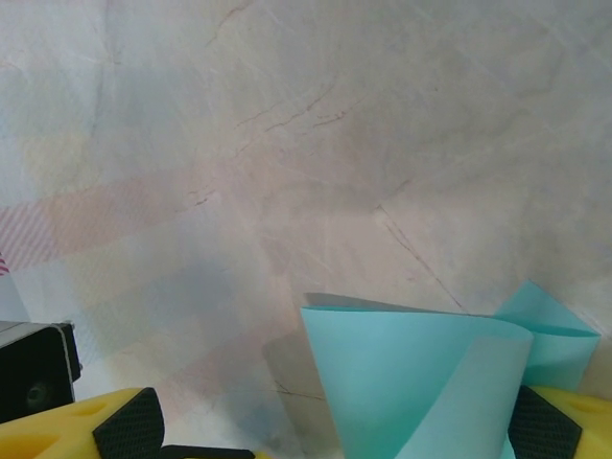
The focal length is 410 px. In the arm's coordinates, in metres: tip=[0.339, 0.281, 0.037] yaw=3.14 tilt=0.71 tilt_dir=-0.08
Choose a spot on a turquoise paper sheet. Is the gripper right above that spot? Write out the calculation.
Turquoise paper sheet: at (421, 386)
Spot straight below the gripper: (397, 352)
Gap right in the image ≈ 0.007 m
Gap up in the image ≈ -0.008 m
Image right, in the arm's axes = (cos(yaw), sin(yaw)) = (cos(3.14), sin(3.14)) = (-1.000, 0.002)
Image up, in the arm's axes = (-sin(yaw), cos(yaw)) = (-0.002, -1.000)
Move = gap right · image right + gap up · image up = 0.007 · (-1.000, 0.002) + (-0.008) · (-0.002, -1.000) = (-0.007, 0.008) m
New position = tip + move = (0.339, 0.281) + (-0.007, 0.008) = (0.332, 0.289) m
Distance to move = √((-0.007)² + 0.008²) = 0.011 m
Lined up (within 0.02 m)? 0.011 < 0.02, so yes
